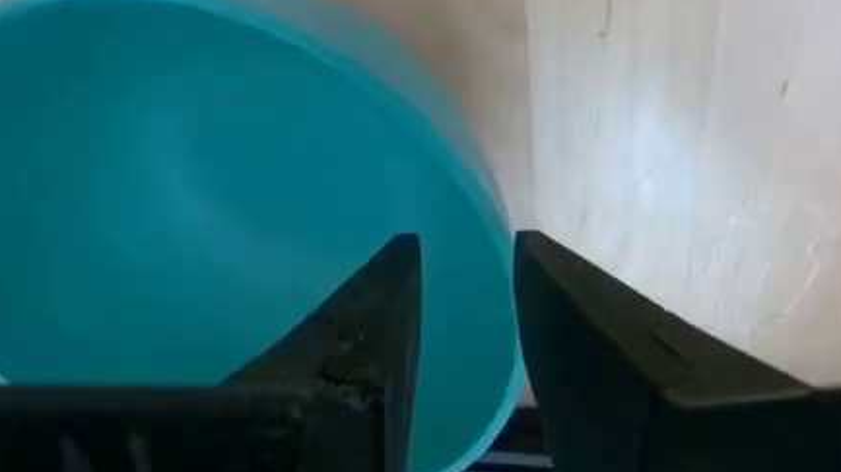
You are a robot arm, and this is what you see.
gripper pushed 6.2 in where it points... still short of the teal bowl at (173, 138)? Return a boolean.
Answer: false
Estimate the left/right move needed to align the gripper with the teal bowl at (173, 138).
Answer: left: 3.2 in
